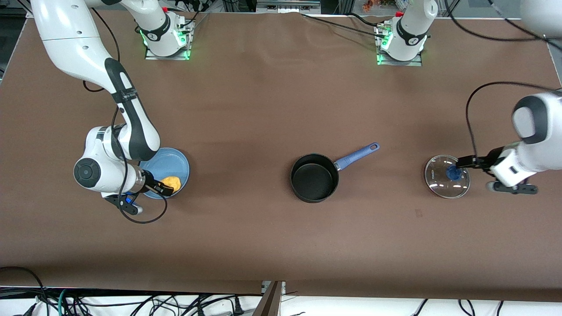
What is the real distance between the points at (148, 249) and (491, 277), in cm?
118.1
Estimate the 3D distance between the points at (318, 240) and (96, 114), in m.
1.016
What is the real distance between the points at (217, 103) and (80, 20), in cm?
59.8
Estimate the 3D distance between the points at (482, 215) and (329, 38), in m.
0.937
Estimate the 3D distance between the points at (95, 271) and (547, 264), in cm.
155.9
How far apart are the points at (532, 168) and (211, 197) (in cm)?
94.2
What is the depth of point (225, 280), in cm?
97.0
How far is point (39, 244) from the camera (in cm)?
100.7
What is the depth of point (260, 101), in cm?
118.8
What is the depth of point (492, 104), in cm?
118.8
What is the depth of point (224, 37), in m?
1.290
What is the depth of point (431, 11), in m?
1.024
